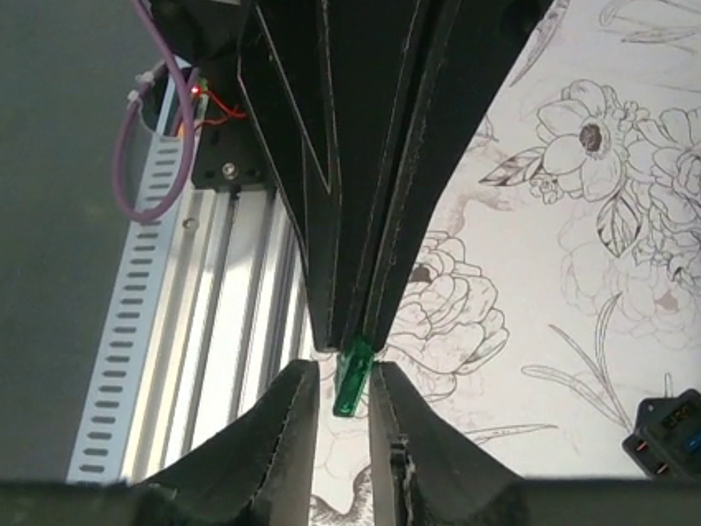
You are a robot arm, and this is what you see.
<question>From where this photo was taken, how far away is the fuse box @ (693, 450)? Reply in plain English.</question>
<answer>Measured from the camera, the fuse box @ (693, 450) is 12.7 in away.</answer>
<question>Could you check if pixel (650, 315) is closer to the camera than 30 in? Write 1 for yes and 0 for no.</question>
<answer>1</answer>
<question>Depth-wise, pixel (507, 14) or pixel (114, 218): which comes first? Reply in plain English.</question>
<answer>Of pixel (114, 218) and pixel (507, 14), the one nearer the lens is pixel (507, 14).</answer>
